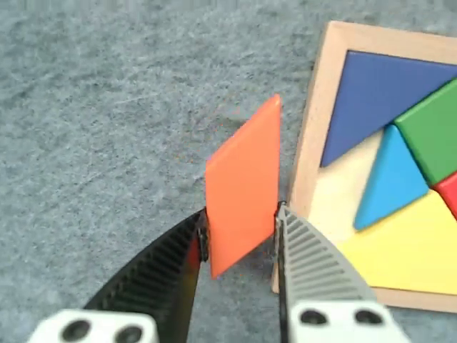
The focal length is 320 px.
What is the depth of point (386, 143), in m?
0.134
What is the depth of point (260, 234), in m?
0.126
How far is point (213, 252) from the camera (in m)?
0.132
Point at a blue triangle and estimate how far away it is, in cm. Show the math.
Location: (392, 179)
Endpoints: (369, 175), (424, 194)
Span in pixels = sqrt((424 - 369)^2 + (194 - 175)^2) = 58 px
True span: about 2.4 cm
Depth = focal length * true span / span in pixels = 320 * 2.4 / 58 = 13.2 cm
